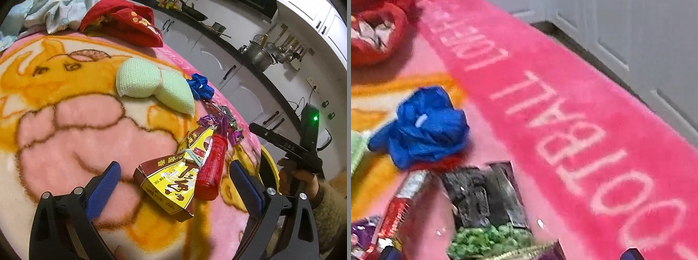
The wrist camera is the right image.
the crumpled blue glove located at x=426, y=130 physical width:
0.061 metres.
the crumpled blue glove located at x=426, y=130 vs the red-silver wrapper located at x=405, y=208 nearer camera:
The red-silver wrapper.
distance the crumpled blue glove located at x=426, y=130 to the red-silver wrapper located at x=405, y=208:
0.064 metres.
